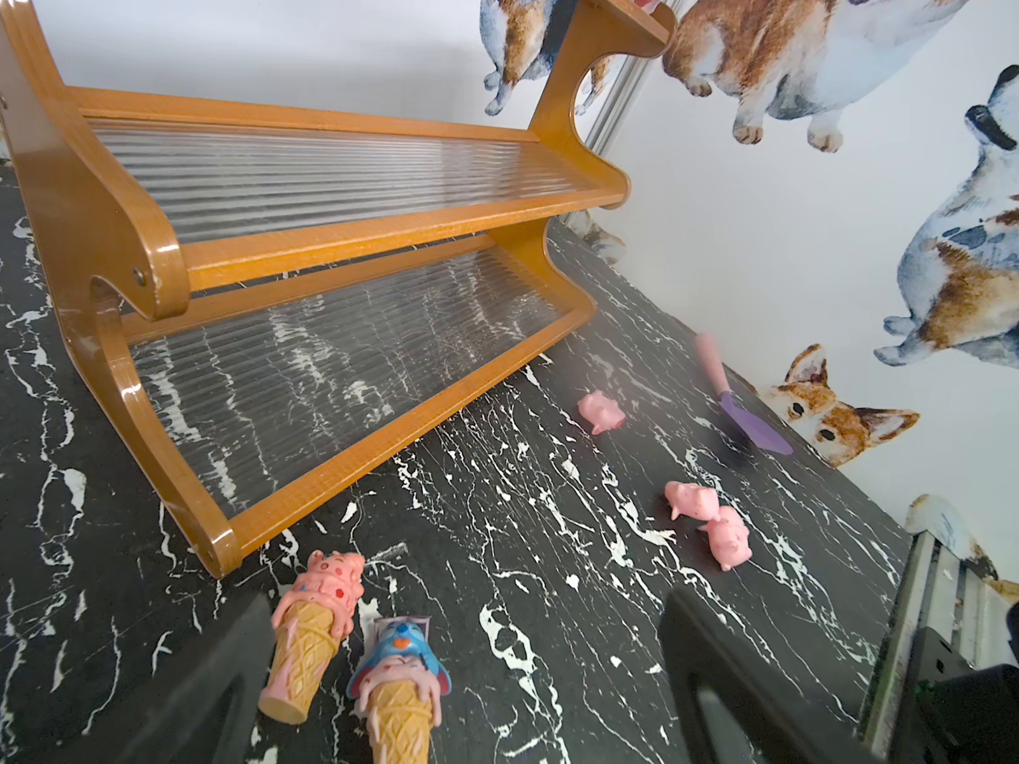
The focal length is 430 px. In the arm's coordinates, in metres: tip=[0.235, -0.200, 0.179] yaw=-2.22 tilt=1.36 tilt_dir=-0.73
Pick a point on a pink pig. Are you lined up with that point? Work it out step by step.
Pink pig: pixel (692, 500)
Where the gripper would land if lowered vertically: below the image
Offset right in the image ≈ 0.272 m
Offset up in the image ≈ 0.185 m
Image right, in the arm's axes = (cos(yaw), sin(yaw)) = (cos(-2.22), sin(-2.22)) = (-0.605, -0.797)
Image up, in the arm's axes = (-sin(yaw), cos(yaw)) = (0.797, -0.605)
Move = offset right * image right + offset up * image up = 0.272 * (-0.605, -0.797) + 0.185 * (0.797, -0.605) = (-0.017, -0.329) m
New position = tip + move = (0.235, -0.200) + (-0.017, -0.329) = (0.218, -0.529) m
Distance to move = sqrt((-0.017)^2 + (-0.329)^2) = 0.329 m
Lined up (within 0.02 m)? 0.329 >= 0.02, so no
